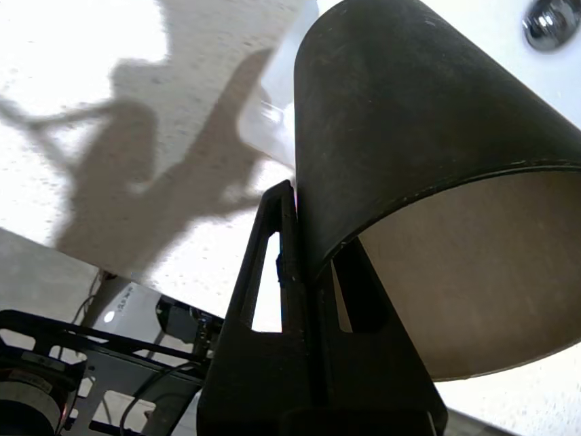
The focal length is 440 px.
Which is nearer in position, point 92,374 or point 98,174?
point 98,174

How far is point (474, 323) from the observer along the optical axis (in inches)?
5.80

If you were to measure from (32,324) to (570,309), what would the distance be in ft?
1.452

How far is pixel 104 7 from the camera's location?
24.4cm

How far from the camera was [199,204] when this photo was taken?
304 mm

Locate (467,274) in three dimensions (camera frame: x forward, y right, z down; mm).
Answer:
(152, 60, 19)

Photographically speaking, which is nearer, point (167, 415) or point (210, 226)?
point (210, 226)

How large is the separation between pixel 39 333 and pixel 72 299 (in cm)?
108.8

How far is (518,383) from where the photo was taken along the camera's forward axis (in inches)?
17.70

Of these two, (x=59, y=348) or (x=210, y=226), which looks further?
(x=59, y=348)

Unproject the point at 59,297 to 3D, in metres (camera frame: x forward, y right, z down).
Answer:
(1.374, -0.748, 0.256)

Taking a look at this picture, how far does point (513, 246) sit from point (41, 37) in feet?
0.856

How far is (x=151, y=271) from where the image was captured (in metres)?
0.318

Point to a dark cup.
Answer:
[437,171]

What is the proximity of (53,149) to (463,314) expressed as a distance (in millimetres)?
251

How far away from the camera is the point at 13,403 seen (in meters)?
0.367

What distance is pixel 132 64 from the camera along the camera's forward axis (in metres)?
0.259

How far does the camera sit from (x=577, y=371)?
1.505 ft
